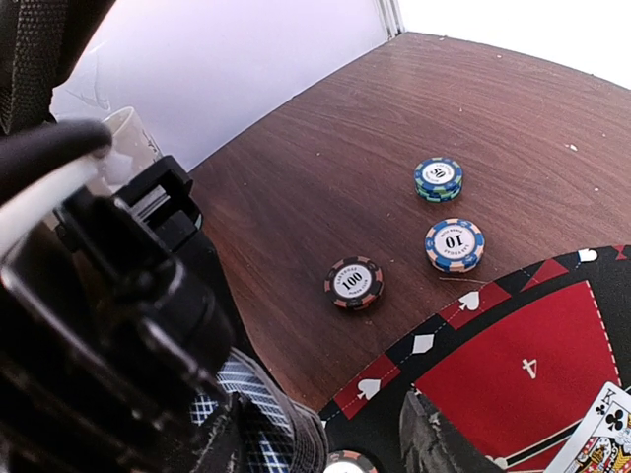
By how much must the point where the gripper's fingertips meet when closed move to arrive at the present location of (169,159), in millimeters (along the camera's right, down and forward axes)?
(-53, -80, 12)

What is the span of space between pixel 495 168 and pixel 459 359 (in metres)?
0.170

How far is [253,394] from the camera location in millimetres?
82

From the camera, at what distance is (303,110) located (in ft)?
1.386

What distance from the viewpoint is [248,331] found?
23.9 centimetres

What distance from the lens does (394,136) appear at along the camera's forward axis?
32.8 cm

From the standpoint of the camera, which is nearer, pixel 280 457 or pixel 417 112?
pixel 280 457

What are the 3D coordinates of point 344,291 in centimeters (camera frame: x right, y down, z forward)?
(1.6, 3.9, 22.4)

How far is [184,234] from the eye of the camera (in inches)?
3.93

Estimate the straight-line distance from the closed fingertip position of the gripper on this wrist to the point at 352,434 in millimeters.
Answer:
100

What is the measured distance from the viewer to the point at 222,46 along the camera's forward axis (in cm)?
42.0

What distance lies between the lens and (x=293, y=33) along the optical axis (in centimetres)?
47.1

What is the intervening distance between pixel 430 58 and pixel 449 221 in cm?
32.2

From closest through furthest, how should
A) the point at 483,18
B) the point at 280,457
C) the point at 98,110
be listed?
the point at 280,457
the point at 98,110
the point at 483,18

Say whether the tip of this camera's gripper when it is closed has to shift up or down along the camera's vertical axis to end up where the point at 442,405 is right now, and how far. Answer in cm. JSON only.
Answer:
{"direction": "down", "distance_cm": 4.2}

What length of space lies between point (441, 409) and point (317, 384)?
7.8cm

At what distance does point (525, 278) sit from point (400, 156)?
0.165 meters

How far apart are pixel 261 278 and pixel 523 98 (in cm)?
33.5

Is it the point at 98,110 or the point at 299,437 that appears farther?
the point at 98,110

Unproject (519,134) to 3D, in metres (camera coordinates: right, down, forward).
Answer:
(0.191, -0.095, 0.274)

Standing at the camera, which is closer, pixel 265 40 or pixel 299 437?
pixel 299 437

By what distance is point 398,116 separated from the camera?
0.348 m

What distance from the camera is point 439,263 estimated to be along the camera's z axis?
205 mm

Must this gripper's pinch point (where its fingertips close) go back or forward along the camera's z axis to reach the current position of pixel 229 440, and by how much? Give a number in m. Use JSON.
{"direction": "back", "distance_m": 0.018}

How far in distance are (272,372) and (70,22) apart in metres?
0.219

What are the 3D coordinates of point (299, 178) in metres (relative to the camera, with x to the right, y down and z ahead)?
(-0.021, -0.055, 0.331)

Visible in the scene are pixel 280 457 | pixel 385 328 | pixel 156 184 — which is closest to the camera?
pixel 280 457
